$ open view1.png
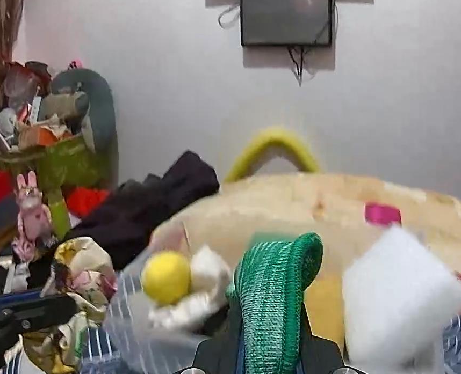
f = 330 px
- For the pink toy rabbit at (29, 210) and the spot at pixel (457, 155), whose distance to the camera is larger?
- The spot at pixel (457, 155) is further away.
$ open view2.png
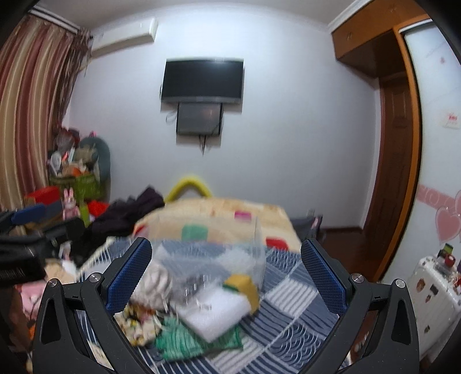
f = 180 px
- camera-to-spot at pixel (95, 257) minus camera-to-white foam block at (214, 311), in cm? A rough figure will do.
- Approximately 16cm.
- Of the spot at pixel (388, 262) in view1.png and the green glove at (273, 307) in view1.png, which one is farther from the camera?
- The farther one is the spot at pixel (388, 262) in view1.png.
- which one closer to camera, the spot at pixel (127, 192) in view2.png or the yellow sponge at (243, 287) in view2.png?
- Looks like the yellow sponge at (243, 287) in view2.png.
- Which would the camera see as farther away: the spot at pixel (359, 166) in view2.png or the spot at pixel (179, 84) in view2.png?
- It would be the spot at pixel (359, 166) in view2.png.
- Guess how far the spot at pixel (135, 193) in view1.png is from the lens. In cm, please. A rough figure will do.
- I'd say 95cm.
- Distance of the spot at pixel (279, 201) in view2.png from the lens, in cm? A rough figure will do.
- Its depth is about 172cm.
